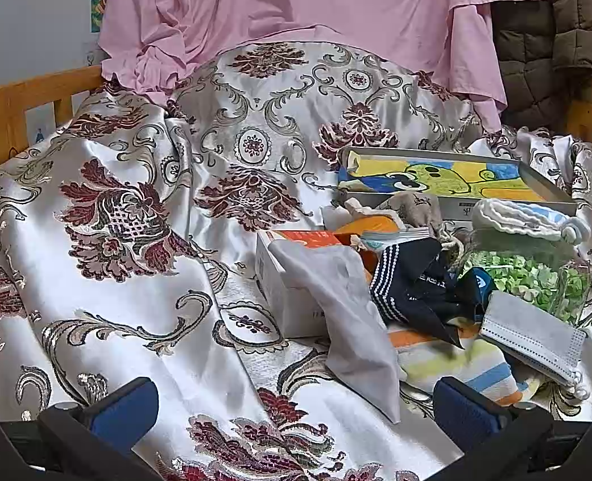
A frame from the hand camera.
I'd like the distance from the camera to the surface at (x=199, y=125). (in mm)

746mm

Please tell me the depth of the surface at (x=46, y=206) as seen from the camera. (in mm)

337mm

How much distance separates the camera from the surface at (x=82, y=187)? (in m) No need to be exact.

0.36m

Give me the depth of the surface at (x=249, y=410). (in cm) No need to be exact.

22cm

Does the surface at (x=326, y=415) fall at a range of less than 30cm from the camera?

Yes

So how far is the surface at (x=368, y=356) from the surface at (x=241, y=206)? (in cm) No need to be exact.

33cm

